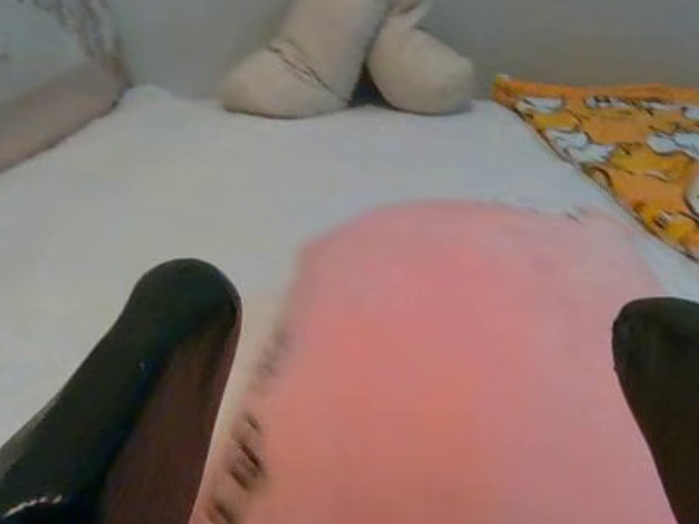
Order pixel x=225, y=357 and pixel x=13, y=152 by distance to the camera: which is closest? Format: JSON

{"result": "pixel x=225, y=357"}

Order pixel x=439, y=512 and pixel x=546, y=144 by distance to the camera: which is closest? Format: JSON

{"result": "pixel x=439, y=512"}

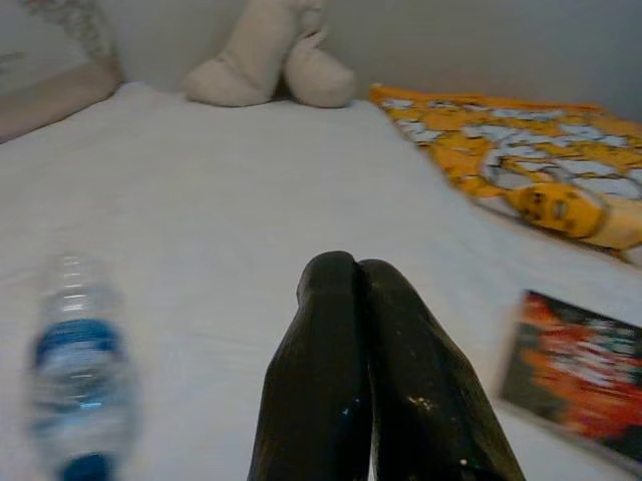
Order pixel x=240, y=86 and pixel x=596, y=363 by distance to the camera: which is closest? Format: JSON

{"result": "pixel x=596, y=363"}

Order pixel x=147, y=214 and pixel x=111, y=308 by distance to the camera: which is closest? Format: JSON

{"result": "pixel x=111, y=308"}

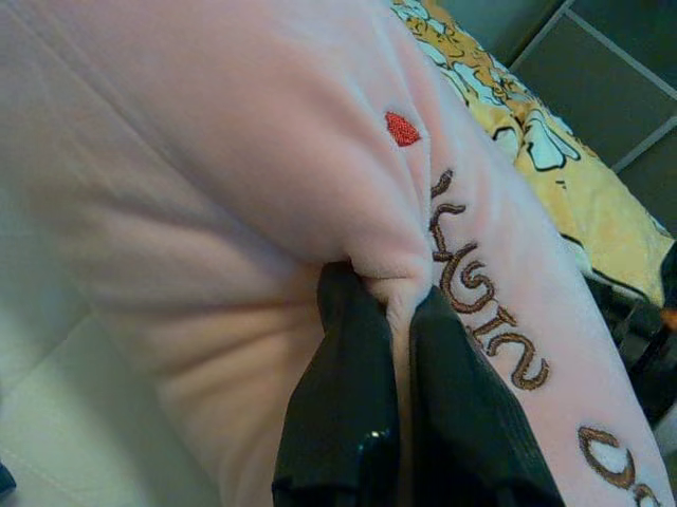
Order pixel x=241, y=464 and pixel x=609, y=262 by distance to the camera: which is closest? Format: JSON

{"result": "pixel x=241, y=464"}

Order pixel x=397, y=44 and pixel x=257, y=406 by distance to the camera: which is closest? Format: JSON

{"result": "pixel x=257, y=406"}

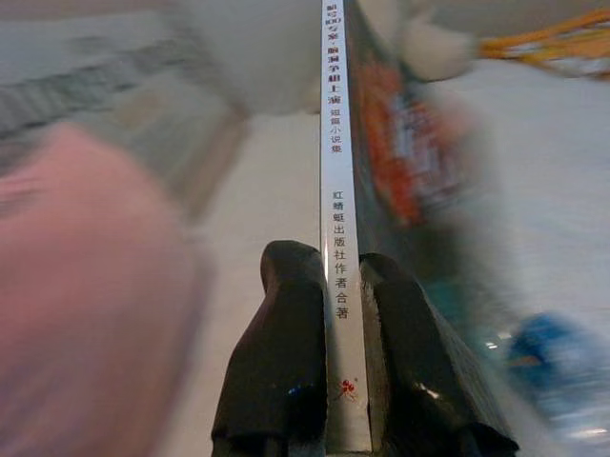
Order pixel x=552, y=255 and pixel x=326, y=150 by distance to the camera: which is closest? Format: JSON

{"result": "pixel x=326, y=150"}

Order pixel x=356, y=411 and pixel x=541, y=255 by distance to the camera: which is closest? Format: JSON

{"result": "pixel x=356, y=411"}

